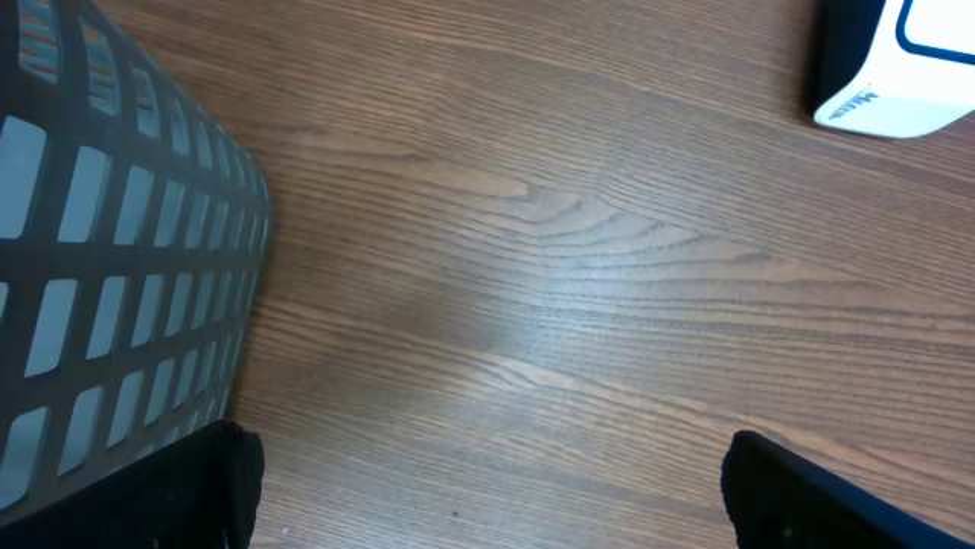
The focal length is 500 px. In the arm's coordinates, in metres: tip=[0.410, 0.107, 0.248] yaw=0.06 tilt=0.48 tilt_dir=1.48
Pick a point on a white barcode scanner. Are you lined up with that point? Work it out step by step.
White barcode scanner: pixel (891, 90)
Where the gripper would land: (460, 330)
Offset right in the picture: about 0.270 m
Offset up in the picture: about 0.156 m
Picture right, in the arm's axes = (cos(yaw), sin(yaw)) = (cos(0.06), sin(0.06)) = (0.998, 0.060)
Picture up, in the arm's axes = (-sin(yaw), cos(yaw)) = (-0.060, 0.998)
Move = offset right * picture right + offset up * picture up = 0.270 * (0.998, 0.060) + 0.156 * (-0.060, 0.998) = (0.260, 0.172) m
New position = tip + move = (0.410, 0.107) + (0.260, 0.172) = (0.670, 0.279) m
Length of the move = sqrt(0.260^2 + 0.172^2) = 0.312 m
Lined up (within 0.02 m)? 0.312 >= 0.02, so no
